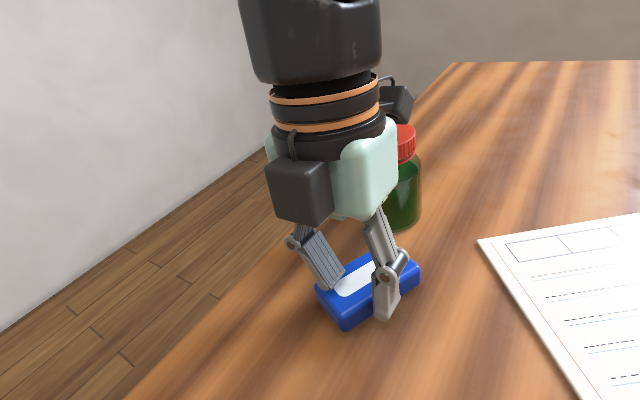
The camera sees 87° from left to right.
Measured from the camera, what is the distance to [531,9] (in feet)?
5.75

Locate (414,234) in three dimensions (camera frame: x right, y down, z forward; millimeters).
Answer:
(98, 36, 349)

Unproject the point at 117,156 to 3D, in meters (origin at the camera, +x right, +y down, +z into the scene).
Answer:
(-0.958, -0.206, 1.589)

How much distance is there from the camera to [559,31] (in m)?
1.74

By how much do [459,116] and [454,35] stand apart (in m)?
1.79

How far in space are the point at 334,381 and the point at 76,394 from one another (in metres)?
1.25

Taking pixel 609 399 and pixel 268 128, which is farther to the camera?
pixel 268 128

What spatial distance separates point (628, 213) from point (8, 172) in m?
1.77

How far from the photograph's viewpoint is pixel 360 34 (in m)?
0.15

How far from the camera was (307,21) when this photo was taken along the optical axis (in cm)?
14.6

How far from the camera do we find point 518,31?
6.019ft

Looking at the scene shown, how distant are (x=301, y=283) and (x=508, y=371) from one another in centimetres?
17.7

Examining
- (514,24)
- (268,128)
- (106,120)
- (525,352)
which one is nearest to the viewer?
(525,352)

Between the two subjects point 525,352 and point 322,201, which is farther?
point 525,352

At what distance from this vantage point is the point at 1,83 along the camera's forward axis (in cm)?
121.2

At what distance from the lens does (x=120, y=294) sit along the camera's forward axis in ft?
4.65

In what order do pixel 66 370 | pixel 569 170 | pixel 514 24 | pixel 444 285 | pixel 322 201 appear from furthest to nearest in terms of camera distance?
1. pixel 514 24
2. pixel 66 370
3. pixel 569 170
4. pixel 444 285
5. pixel 322 201

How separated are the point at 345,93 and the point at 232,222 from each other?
160.5 cm

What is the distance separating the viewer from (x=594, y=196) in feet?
1.15

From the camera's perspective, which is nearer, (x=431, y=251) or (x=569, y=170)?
(x=431, y=251)

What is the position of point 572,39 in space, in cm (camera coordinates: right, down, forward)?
(130.1, -82.7, 173.0)

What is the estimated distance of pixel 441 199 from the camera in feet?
1.27

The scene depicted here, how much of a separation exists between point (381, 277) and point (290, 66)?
14.5 cm
